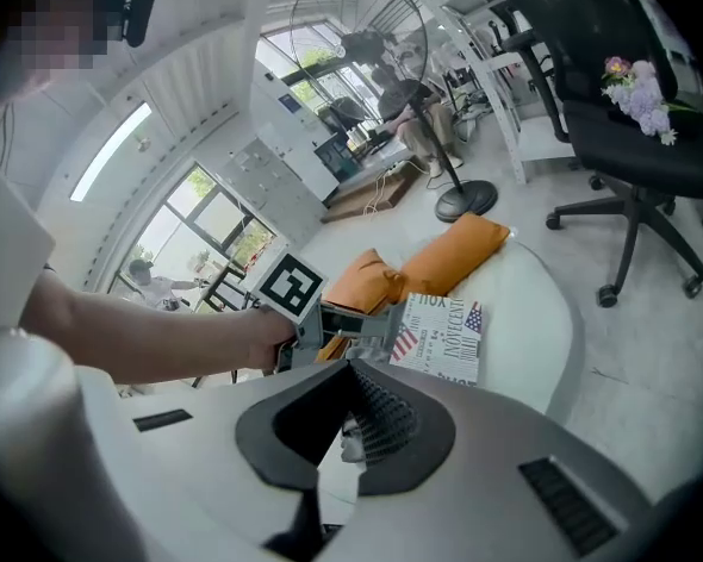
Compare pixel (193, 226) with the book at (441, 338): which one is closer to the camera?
book at (441, 338)

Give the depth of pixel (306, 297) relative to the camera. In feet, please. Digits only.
0.6

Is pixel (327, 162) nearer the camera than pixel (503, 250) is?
Nope.

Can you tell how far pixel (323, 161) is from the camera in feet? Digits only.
10.1

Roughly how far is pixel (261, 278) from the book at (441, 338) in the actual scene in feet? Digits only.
1.2

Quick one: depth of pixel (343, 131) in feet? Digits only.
10.5

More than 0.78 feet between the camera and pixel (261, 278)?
Nope.

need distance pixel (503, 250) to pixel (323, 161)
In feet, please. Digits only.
11.9

